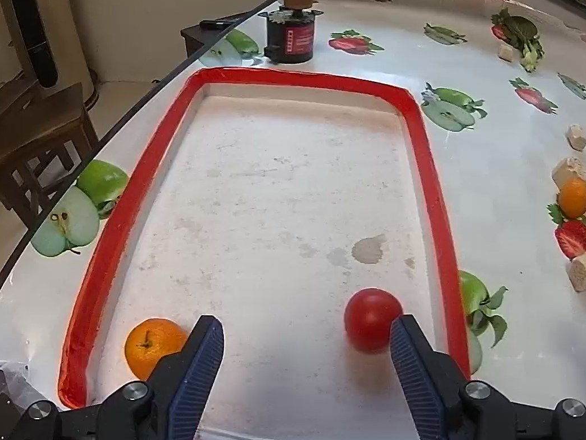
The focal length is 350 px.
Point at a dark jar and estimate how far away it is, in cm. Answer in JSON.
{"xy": [289, 39], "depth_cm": 35.2}
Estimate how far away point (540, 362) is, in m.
0.18
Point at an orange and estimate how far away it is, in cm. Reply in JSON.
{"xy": [152, 347], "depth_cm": 14.5}
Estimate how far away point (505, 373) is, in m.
0.18
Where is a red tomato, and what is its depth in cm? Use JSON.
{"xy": [371, 320], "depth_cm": 16.7}
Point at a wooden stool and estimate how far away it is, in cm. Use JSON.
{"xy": [27, 127], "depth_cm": 76.8}
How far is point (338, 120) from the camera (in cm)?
30.3
